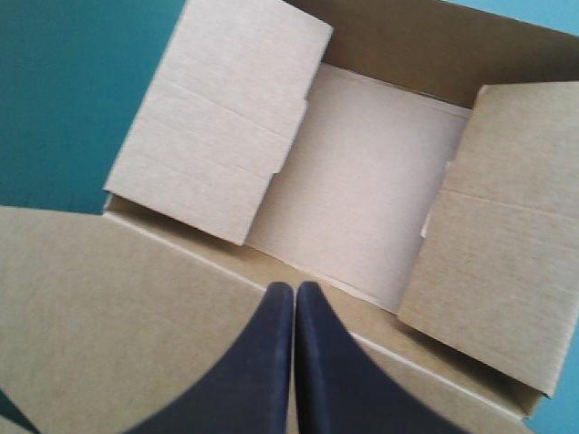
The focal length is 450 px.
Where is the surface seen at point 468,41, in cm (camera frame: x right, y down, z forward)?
(11.5, -11.3, 28.7)

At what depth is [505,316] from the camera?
0.804 feet

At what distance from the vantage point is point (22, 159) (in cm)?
44.7

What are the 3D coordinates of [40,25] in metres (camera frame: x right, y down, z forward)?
(-0.267, -0.206, 0.477)

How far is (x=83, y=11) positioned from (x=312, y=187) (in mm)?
317

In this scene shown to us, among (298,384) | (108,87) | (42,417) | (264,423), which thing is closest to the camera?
(264,423)

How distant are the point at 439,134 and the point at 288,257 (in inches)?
6.38

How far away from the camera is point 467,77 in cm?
32.9

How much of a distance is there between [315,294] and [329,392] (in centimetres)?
4.0

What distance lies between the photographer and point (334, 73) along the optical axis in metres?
0.403

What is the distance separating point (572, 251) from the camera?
8.99 inches

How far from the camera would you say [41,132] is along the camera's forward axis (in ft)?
1.473

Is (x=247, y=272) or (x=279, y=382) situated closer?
(x=279, y=382)

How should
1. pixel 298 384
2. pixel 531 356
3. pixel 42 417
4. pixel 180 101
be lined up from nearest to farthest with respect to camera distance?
pixel 298 384
pixel 531 356
pixel 180 101
pixel 42 417

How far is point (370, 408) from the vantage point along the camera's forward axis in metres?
0.068

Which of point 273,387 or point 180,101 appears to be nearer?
point 273,387

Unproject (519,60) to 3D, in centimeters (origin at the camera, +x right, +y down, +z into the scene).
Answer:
(14.6, -9.9, 28.4)

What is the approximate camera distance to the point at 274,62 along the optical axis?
0.296 meters

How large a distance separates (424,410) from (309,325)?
33 mm

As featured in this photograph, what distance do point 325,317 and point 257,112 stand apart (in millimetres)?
215

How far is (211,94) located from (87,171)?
7.99 inches

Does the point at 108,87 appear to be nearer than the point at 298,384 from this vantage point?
No

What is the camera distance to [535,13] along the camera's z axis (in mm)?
378
